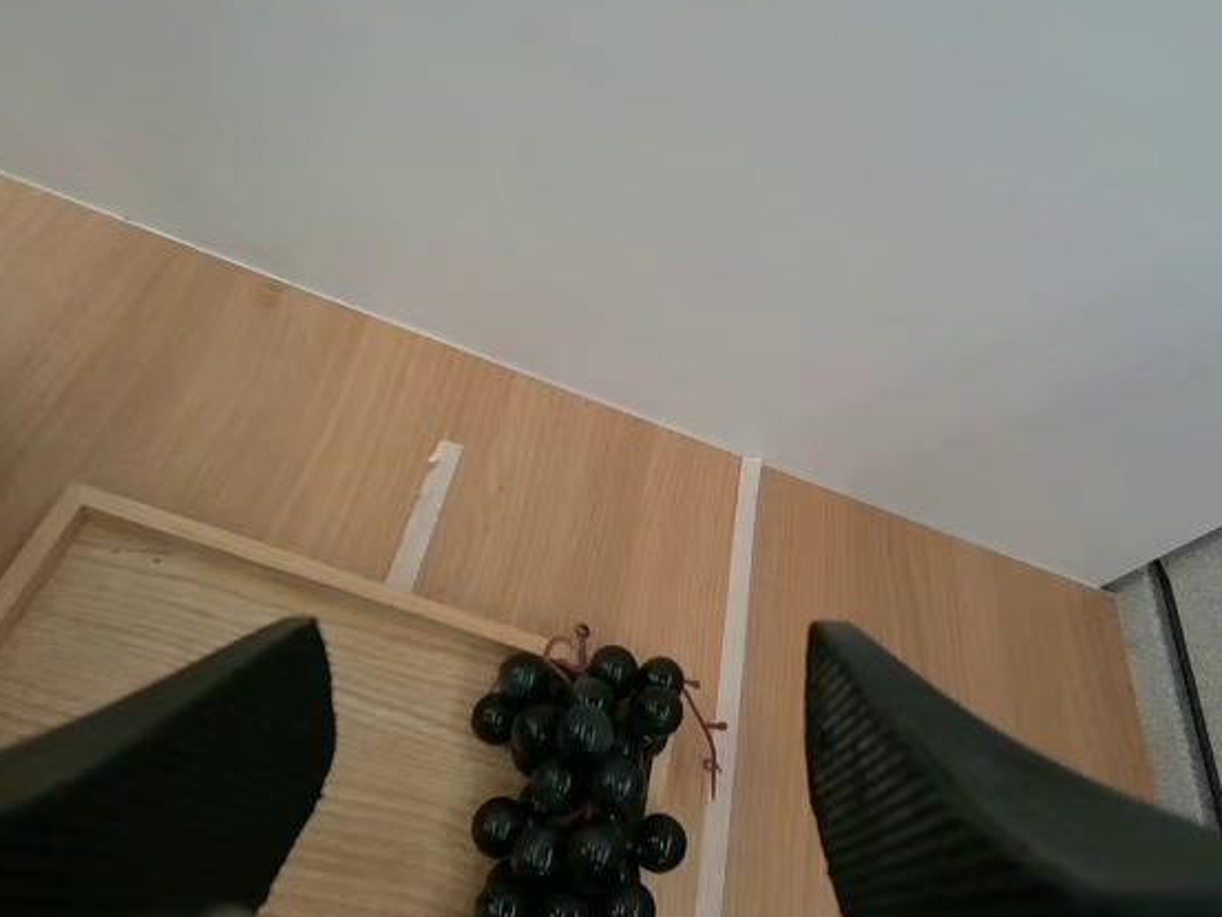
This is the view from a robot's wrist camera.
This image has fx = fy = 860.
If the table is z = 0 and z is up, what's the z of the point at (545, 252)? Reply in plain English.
It's 89 mm up.
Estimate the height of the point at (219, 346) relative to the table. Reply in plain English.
Its height is 0 mm.
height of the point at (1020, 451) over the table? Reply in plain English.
It's 88 mm up.
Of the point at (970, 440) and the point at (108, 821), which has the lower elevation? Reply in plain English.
It's the point at (970, 440).
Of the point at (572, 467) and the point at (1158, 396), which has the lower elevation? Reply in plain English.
The point at (572, 467) is lower.
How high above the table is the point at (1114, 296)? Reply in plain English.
It's 195 mm up.
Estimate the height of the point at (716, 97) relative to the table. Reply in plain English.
Its height is 199 mm.
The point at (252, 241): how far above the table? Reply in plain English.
Its height is 19 mm.
